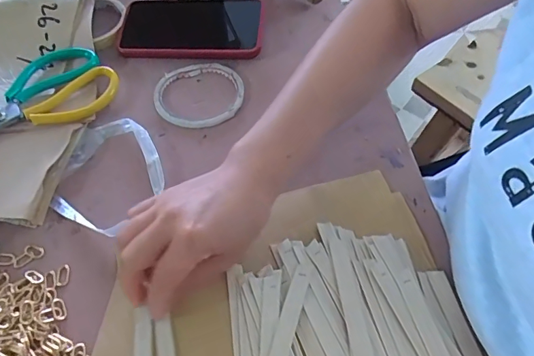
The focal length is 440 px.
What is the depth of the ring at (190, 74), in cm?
46.5
